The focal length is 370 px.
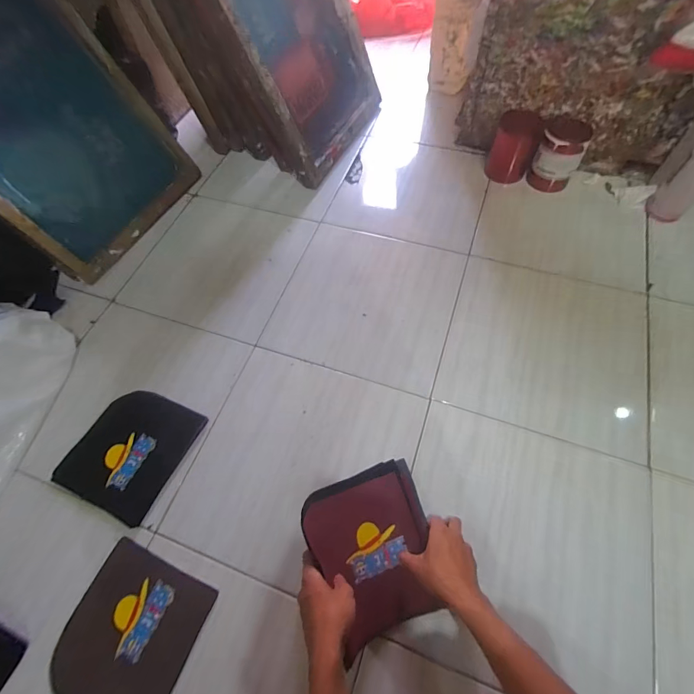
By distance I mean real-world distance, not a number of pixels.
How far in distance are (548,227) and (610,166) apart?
0.272 metres

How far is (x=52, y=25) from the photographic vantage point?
838 millimetres

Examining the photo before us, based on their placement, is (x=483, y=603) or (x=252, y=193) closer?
(x=483, y=603)

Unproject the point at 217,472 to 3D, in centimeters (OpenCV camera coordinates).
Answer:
(-24.7, 24.0, 69.9)

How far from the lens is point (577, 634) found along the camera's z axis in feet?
1.839

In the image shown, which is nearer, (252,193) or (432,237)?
(432,237)

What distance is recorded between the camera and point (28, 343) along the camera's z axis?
0.751m

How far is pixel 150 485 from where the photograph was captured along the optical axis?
68.6 centimetres

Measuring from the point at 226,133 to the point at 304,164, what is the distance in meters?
0.320

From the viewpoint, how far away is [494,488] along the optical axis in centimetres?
65.6

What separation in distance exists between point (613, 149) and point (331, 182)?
2.486 ft

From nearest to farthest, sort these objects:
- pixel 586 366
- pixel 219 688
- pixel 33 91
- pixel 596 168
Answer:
1. pixel 219 688
2. pixel 586 366
3. pixel 33 91
4. pixel 596 168

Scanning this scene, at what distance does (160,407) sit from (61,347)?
27.4cm

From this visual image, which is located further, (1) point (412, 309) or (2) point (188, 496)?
(1) point (412, 309)

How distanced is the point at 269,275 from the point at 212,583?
0.655m

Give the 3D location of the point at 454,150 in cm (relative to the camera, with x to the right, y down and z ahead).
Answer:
(33.2, -60.9, 113.3)

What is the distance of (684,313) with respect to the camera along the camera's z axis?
802 mm

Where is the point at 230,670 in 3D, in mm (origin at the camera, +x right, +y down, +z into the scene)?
(-176, 491, 554)

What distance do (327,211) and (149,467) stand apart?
2.550 feet

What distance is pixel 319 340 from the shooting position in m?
0.817

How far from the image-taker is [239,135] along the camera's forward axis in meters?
1.122

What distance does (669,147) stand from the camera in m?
0.925

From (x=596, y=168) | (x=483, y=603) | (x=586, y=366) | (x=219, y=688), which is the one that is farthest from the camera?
(x=596, y=168)
